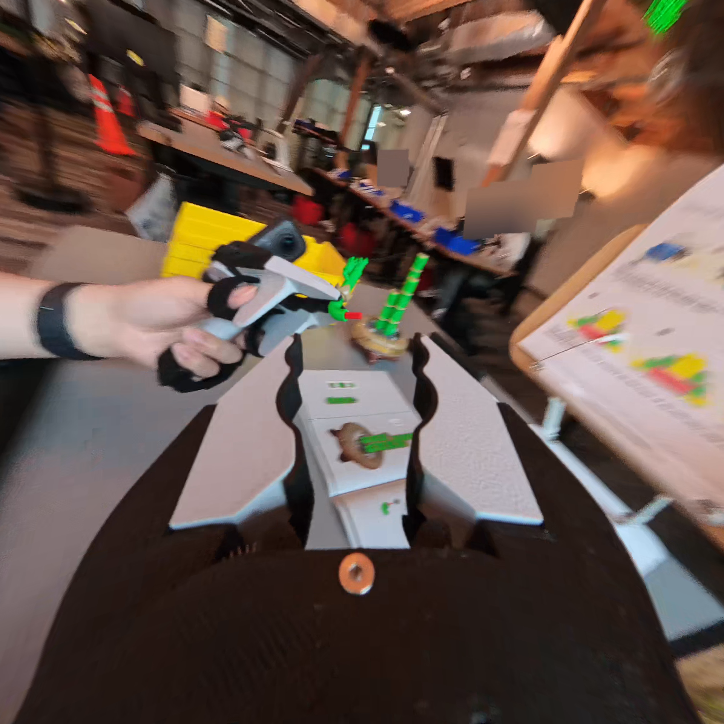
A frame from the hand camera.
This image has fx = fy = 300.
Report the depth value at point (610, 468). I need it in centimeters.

Looks like 199.2 cm.

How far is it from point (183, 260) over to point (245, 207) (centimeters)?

Roughly 306.2 cm.

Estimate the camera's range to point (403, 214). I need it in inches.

Somewhere near 113.9 in.

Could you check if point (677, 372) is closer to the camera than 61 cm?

Yes

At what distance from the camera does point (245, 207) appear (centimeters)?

That's 300.6 cm.

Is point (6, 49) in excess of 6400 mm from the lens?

No

